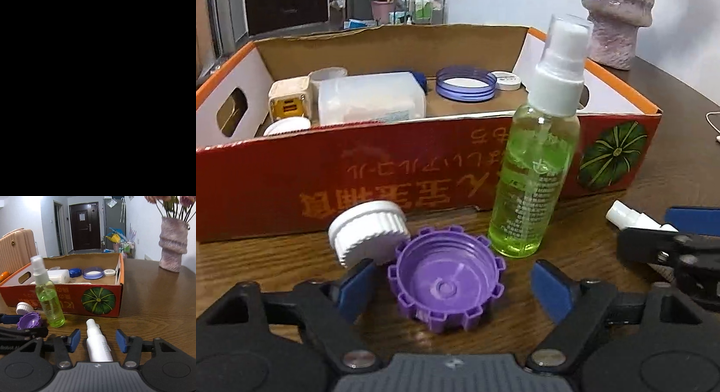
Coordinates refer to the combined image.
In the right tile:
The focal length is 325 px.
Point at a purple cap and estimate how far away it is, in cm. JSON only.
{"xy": [447, 292], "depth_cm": 14.8}
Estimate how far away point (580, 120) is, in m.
0.175
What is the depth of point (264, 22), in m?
3.530
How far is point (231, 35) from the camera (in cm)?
288.2
